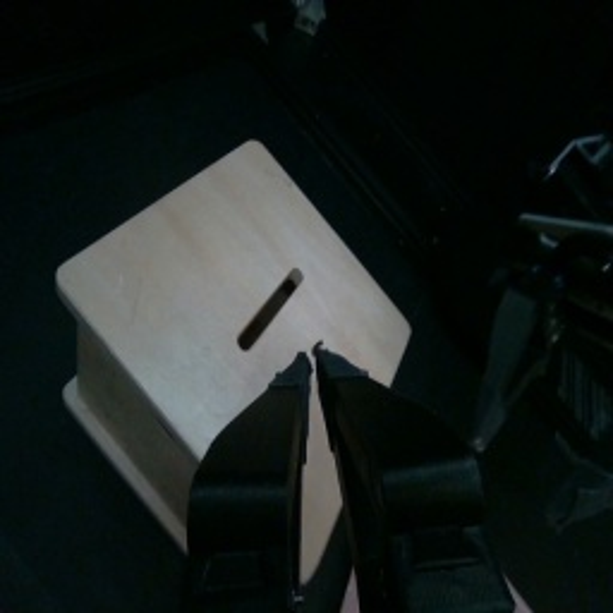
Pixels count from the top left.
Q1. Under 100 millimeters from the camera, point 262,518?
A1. yes

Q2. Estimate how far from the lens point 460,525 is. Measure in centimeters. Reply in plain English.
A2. The camera is separated from point 460,525 by 7.1 centimeters.

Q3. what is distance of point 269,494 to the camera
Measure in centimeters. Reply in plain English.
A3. From the lens, point 269,494 is about 7.1 centimeters away.

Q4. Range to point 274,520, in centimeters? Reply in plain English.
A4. From where the picture was taken, point 274,520 is about 7.0 centimeters away.

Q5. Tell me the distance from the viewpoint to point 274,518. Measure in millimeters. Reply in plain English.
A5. From the lens, point 274,518 is about 70 millimeters away.

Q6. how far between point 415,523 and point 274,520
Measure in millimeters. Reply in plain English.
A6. The estimated distance from point 274,520 to point 415,523 is 27 millimeters.

